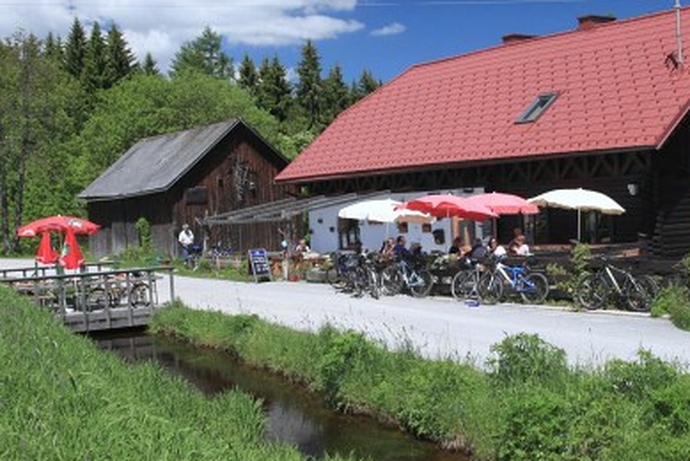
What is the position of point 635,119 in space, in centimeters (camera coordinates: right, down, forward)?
(675, -258, 1882)

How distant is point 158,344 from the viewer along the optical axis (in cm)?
1748

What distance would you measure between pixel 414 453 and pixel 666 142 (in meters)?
12.0

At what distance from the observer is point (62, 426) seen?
20.1 feet

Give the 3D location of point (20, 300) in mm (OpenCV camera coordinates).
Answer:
(-5815, 1262, 15210)

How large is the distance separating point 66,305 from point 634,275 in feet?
43.4

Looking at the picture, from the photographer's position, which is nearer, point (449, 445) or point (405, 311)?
point (449, 445)

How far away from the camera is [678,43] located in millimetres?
19824

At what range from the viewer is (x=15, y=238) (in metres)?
45.6

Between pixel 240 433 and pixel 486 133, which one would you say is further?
pixel 486 133

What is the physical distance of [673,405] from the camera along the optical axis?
23.7 feet

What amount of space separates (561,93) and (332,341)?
43.5 ft

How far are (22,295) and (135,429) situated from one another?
12886mm

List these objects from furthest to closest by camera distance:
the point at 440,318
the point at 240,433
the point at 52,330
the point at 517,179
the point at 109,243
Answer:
1. the point at 109,243
2. the point at 517,179
3. the point at 440,318
4. the point at 52,330
5. the point at 240,433

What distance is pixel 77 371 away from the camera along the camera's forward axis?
8.02 meters

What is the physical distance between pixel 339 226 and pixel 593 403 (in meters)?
19.8

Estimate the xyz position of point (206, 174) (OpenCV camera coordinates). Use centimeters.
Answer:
(-619, -251, 3761)

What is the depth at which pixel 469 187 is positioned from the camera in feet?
74.4

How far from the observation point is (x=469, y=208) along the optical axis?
18.4 m

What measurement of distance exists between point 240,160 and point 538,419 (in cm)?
3191

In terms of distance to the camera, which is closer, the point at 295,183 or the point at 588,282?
the point at 588,282

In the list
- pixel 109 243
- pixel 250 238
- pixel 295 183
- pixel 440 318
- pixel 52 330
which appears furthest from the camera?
pixel 109 243

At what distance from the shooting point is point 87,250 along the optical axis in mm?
46290
